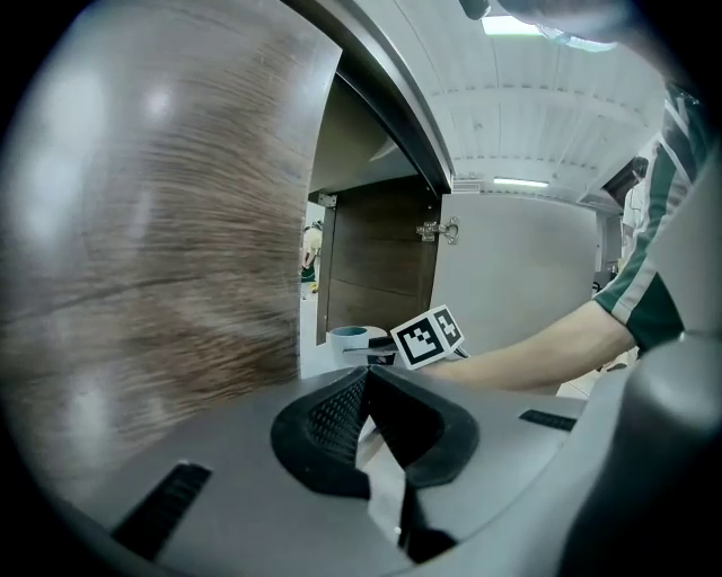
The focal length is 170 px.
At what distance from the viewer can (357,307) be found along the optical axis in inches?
22.31

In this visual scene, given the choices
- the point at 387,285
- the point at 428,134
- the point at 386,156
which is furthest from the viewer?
the point at 387,285

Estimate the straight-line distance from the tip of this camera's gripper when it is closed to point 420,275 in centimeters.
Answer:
35.2

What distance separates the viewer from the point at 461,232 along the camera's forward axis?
1.116 ft

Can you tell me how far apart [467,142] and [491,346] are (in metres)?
3.713

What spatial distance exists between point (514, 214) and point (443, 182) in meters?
0.172

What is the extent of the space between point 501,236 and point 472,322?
0.669ft

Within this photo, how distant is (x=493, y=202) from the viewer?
298 millimetres

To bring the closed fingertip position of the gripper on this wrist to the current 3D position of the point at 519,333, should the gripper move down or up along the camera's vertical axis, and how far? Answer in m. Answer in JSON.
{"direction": "down", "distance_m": 0.053}

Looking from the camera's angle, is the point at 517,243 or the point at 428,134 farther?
the point at 517,243

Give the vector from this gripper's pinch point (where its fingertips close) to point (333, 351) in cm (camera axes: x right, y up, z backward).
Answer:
(-7.1, -7.8, -21.4)

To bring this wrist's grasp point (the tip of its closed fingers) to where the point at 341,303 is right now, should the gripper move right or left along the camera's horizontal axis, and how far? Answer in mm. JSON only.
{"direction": "left", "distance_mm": 94}

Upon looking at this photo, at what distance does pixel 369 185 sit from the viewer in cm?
50.5

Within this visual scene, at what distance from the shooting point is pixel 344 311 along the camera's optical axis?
60.6 cm

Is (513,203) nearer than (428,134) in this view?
No

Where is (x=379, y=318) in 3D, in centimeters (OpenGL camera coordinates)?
(4.5, -10.1, -51.4)

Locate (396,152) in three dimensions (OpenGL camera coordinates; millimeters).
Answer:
(71, 298, -321)

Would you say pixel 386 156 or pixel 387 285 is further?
pixel 387 285

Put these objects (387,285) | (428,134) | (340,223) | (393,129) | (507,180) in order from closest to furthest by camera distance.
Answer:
(393,129) < (428,134) < (387,285) < (340,223) < (507,180)

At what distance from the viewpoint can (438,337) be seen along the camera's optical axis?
20.7 cm

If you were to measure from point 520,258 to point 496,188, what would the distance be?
5262mm

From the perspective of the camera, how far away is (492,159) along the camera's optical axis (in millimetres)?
2453

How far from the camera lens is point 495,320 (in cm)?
32.2

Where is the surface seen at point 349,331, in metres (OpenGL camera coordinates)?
(-0.035, -0.103, -0.368)

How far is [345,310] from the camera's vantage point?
60.1 cm

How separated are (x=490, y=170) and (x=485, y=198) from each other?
3976 millimetres

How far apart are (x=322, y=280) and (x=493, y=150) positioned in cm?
392.7
